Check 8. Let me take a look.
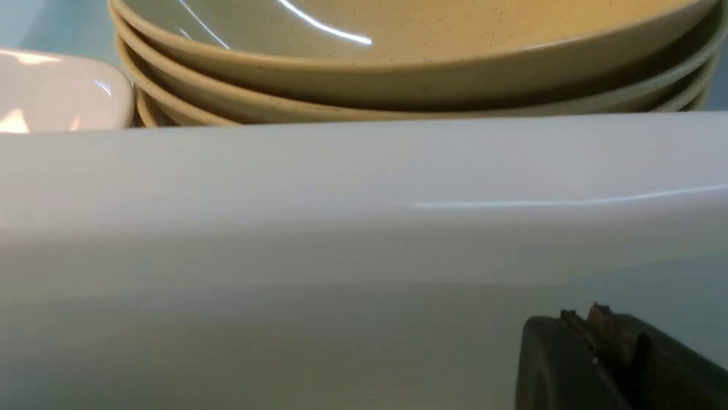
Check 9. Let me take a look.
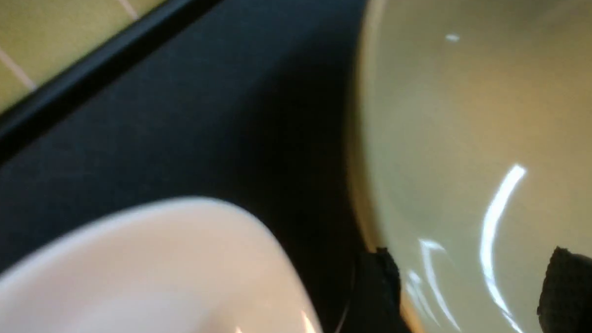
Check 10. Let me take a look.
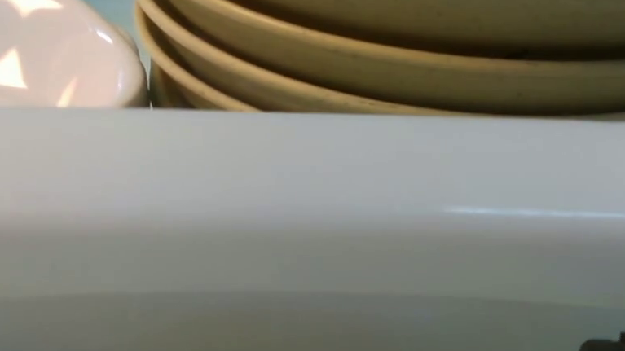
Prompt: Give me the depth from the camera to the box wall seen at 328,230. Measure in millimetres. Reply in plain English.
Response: From where the picture was taken, the box wall seen at 328,230 is about 133 mm away.

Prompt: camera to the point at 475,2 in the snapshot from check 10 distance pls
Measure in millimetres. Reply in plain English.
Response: The photo places the point at 475,2 in the snapshot from check 10 at a depth of 164 mm.

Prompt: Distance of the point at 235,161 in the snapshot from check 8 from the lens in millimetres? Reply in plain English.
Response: The z-distance from the camera to the point at 235,161 in the snapshot from check 8 is 136 mm.

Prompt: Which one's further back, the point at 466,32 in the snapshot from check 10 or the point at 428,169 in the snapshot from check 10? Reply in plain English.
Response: Given the point at 466,32 in the snapshot from check 10 and the point at 428,169 in the snapshot from check 10, the farther one from the lens is the point at 466,32 in the snapshot from check 10.

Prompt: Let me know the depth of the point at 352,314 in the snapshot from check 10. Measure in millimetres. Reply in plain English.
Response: Seen from the camera, the point at 352,314 in the snapshot from check 10 lies at a depth of 147 mm.

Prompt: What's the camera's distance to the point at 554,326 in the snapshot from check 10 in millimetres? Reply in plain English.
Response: The depth at the point at 554,326 in the snapshot from check 10 is 152 mm.

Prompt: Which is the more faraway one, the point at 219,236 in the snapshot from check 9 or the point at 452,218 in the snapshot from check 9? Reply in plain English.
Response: For the point at 219,236 in the snapshot from check 9 versus the point at 452,218 in the snapshot from check 9, the deeper object is the point at 452,218 in the snapshot from check 9.

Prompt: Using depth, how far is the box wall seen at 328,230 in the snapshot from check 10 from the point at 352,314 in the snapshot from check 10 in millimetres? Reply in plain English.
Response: The direct distance between the box wall seen at 328,230 in the snapshot from check 10 and the point at 352,314 in the snapshot from check 10 works out to 24 mm.

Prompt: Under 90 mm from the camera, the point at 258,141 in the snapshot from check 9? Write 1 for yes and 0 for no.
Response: 0

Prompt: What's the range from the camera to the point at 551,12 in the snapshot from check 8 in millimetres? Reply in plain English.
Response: The z-distance from the camera to the point at 551,12 in the snapshot from check 8 is 298 mm.

